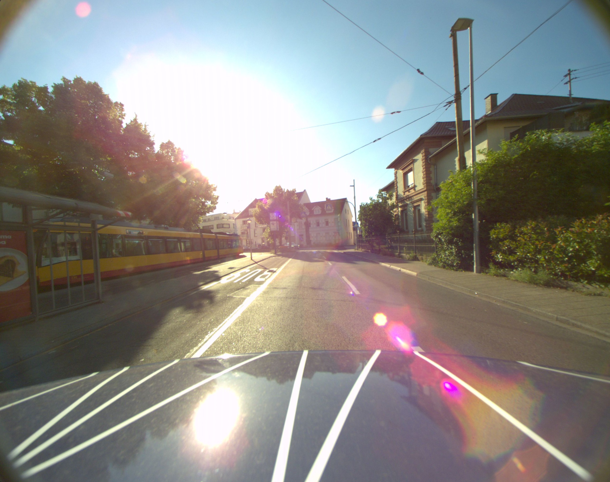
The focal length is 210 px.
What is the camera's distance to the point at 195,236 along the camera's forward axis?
1976 cm

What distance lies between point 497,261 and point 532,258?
3.62 ft

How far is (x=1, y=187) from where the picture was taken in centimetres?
1145

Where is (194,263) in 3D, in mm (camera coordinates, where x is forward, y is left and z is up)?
(19111, 9989, -1740)

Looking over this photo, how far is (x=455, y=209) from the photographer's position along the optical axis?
25.7ft

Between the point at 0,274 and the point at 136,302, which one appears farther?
the point at 136,302

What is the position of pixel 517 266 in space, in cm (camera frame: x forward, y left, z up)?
(624, -616, -67)

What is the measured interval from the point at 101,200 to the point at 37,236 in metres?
14.6

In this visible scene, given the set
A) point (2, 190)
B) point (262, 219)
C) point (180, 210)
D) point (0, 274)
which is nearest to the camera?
point (0, 274)

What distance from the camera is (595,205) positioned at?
687 centimetres

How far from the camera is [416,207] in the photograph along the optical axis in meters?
18.0

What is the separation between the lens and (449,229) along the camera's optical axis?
26.8ft

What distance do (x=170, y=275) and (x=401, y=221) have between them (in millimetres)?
19691

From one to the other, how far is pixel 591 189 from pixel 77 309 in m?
15.9

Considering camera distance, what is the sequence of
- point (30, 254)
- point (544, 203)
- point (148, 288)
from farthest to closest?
point (148, 288) > point (544, 203) > point (30, 254)

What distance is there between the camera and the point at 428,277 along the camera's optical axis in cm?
835

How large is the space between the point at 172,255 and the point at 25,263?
41.5 feet

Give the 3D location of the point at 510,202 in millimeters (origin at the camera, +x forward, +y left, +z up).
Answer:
(7085, -6741, 1363)

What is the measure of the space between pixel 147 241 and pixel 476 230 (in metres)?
17.1

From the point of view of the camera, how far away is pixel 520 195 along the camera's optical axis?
281 inches

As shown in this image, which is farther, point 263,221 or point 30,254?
point 263,221

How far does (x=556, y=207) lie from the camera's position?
272 inches

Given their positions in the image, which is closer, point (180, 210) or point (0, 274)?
point (0, 274)
